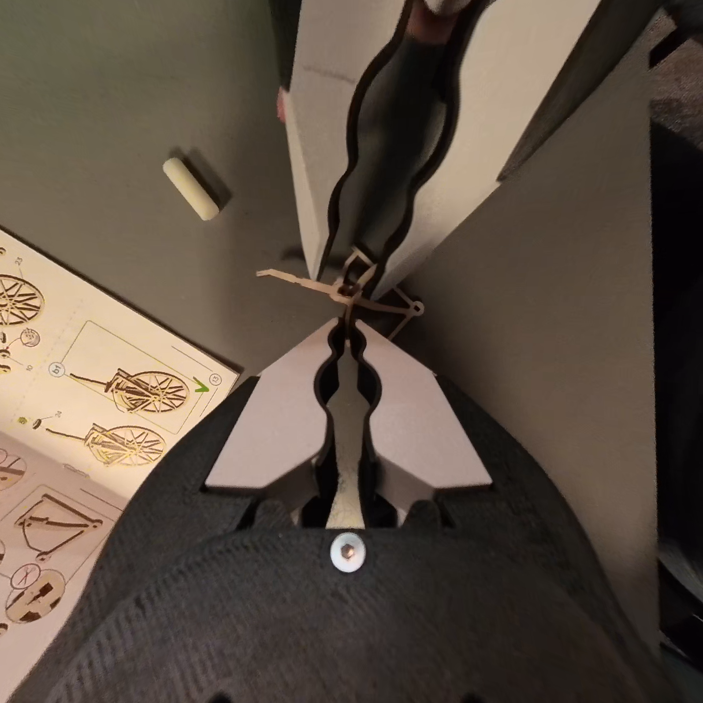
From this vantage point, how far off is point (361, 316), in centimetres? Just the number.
15
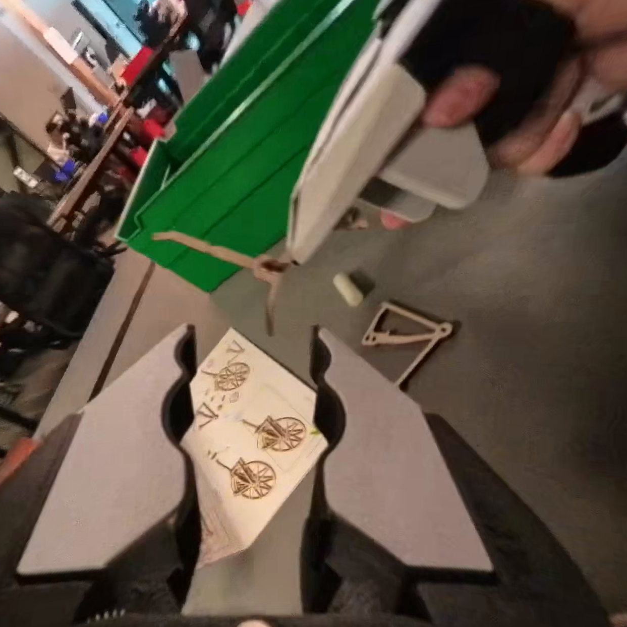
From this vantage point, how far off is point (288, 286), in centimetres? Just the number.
32
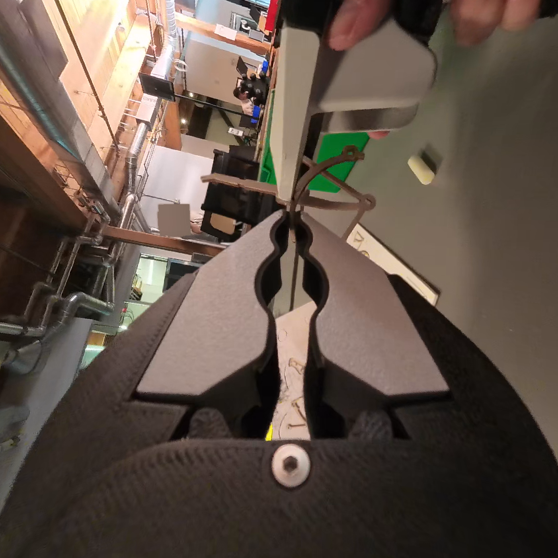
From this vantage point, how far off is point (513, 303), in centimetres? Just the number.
14
